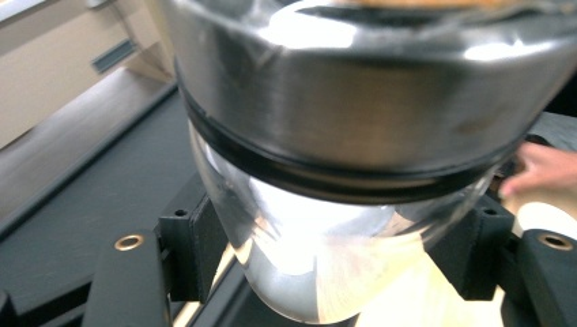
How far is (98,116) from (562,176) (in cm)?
225.2

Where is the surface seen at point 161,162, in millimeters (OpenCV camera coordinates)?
(-668, -5, 1546)

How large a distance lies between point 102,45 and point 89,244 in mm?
1009

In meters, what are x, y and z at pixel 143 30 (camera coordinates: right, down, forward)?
(-0.778, -0.713, 1.573)

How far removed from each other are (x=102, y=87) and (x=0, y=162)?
29.40 inches

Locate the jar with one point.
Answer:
(340, 123)

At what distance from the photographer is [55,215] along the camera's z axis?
1.419 m

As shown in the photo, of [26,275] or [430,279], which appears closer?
[430,279]

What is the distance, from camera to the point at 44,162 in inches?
68.84

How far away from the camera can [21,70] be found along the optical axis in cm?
136.8

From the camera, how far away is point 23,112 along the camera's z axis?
4.780ft

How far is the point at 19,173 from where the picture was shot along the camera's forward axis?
171.2 centimetres

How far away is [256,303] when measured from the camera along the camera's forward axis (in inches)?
16.80

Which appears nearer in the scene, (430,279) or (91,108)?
(430,279)

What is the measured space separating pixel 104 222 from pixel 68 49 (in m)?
0.872

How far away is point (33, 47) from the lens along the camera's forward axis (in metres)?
1.357

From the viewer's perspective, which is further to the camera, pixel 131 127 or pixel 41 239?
pixel 131 127

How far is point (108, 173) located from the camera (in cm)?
154.1
